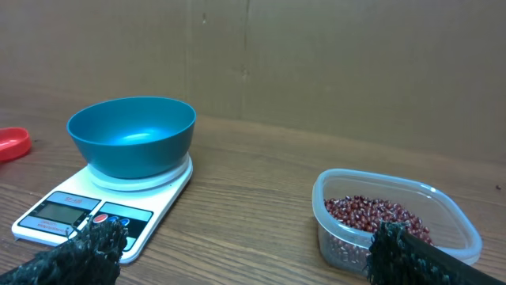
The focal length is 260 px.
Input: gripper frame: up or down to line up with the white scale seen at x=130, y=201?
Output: Down.
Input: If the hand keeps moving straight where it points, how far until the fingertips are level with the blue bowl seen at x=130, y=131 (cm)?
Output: 32.3 centimeters.
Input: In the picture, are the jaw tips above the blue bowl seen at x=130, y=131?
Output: No.
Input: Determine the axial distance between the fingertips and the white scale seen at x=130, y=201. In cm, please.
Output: 19.2 centimeters.
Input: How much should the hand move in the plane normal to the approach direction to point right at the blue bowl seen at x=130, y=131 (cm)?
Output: Left by 20.3 centimeters; down by 9.3 centimeters.
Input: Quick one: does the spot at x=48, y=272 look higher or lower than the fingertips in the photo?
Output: Lower.
